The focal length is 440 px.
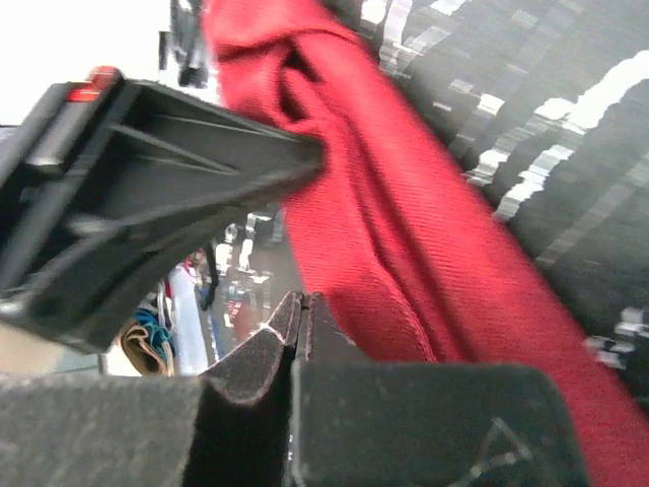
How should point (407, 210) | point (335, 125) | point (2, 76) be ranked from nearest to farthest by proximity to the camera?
point (407, 210)
point (335, 125)
point (2, 76)

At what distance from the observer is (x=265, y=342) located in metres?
0.096

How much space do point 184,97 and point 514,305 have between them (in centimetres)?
14.4

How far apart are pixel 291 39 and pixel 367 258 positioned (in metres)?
0.092

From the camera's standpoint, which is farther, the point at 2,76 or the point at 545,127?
the point at 2,76

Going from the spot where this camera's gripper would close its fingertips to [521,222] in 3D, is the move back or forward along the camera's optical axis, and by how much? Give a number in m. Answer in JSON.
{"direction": "back", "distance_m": 0.044}

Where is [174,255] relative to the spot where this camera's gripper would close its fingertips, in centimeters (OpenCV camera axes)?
(-5.3, -1.4, 2.9)

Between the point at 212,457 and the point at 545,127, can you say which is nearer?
the point at 212,457

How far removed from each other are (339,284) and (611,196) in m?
0.087

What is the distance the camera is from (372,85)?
141mm

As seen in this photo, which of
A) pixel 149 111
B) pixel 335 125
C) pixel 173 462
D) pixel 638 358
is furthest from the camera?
pixel 149 111

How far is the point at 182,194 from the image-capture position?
16.4cm

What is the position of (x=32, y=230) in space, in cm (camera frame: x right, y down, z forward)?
(-9.6, -0.4, 14.4)

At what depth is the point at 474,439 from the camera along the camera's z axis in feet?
0.100

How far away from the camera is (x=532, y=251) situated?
4.06 inches

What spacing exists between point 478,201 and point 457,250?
0.57 inches

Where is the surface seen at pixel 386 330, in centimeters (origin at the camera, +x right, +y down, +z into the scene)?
(1.9, 2.6, 13.3)

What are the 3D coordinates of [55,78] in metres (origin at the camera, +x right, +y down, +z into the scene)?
(-0.371, -0.227, 0.604)

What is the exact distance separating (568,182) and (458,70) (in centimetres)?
4.6

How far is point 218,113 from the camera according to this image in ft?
0.569

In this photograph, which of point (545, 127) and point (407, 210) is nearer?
point (545, 127)

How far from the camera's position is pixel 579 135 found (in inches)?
3.59

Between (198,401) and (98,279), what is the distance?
138mm

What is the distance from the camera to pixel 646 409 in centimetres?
8.2

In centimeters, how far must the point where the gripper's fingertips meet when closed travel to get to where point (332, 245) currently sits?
2.2

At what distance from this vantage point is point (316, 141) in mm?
166

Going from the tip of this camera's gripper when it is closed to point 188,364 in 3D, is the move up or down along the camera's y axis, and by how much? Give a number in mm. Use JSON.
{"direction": "down", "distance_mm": 156}
